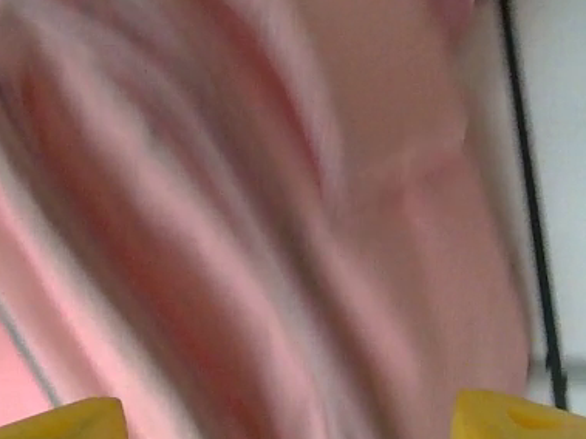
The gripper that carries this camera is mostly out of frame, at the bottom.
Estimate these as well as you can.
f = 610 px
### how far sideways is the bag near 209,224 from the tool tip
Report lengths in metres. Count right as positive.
-0.016

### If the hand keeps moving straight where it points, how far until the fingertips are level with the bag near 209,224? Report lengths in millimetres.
54

